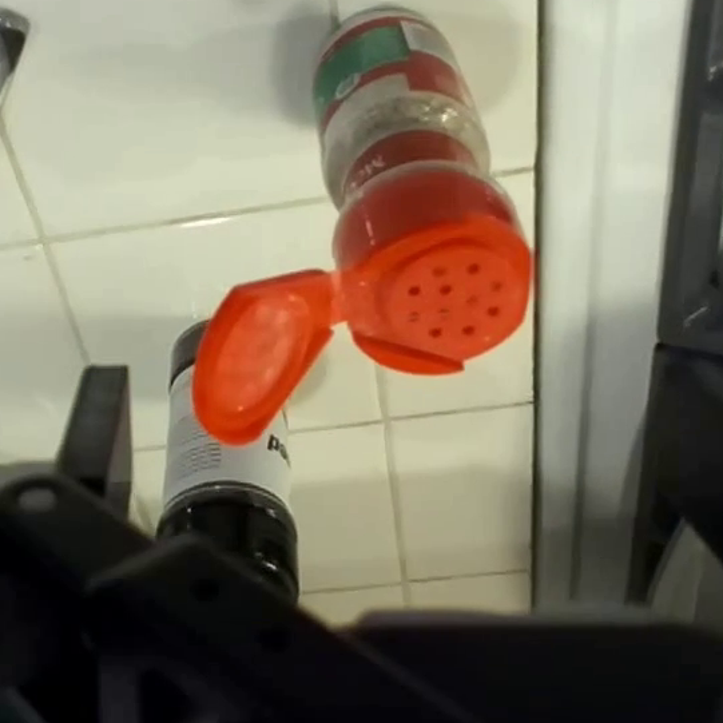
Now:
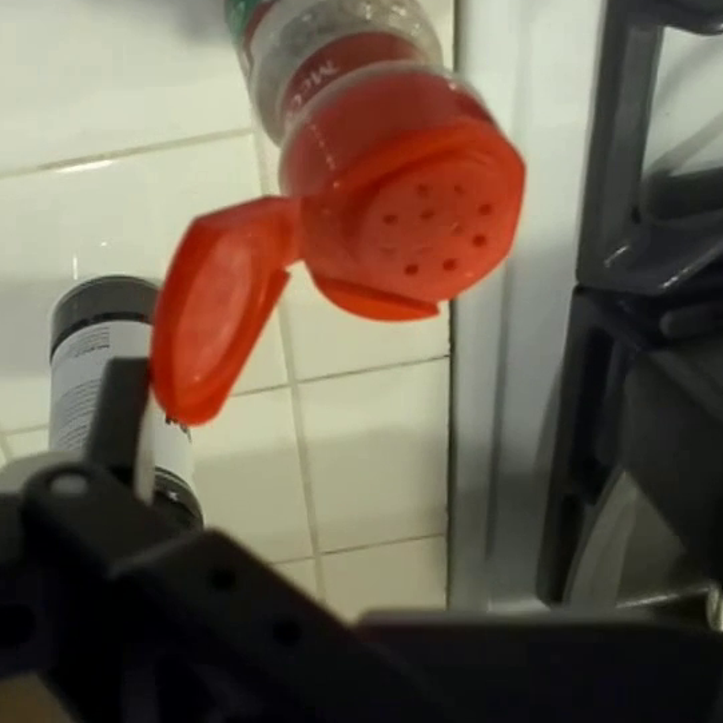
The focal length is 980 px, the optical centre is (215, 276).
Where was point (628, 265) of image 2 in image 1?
[706, 325]
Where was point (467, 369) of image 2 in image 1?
[550, 415]
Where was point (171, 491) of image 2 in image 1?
[270, 508]
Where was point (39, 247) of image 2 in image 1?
[164, 290]
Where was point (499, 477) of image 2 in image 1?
[583, 518]
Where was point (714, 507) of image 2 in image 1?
on the gripper
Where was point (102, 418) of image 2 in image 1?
on the gripper
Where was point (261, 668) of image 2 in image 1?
on the gripper
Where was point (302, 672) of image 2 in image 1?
on the gripper
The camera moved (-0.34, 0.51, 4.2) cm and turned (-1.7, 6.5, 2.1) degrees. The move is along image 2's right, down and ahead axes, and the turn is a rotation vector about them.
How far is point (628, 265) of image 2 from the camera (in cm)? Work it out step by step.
Match in image 1: (706, 325)
Lens distortion: small
Corrected for the turn = (706, 325) rotated by (1.7, -6.5, -2.1) degrees = (574, 279)
Shift in x = 574 - 628 = -54 px
Pixels from centre = 574 - 215 = 359 px
Depth = (focal length × move right - pixels from centre × move ahead) / shift = (980 × (-0.34) - 359 × 4.2) / (-54) = (-333.2 - 1507.8) / (-54) = -1841 / (-54) = 34.1 cm
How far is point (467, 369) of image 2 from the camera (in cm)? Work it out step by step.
Match in image 1: (550, 415)
Lens distortion: small
Corrected for the turn = (550, 415) rotated by (1.7, -6.5, -2.1) degrees = (433, 372)
Shift in x = 433 - 467 = -34 px
Pixels from centre = 433 - 215 = 218 px
Depth = (focal length × move right - pixels from centre × move ahead) / shift = (980 × (-0.34) - 218 × 4.2) / (-34) = (-333.2 - 915.6) / (-34) = -1248.8 / (-34) = 36.7 cm
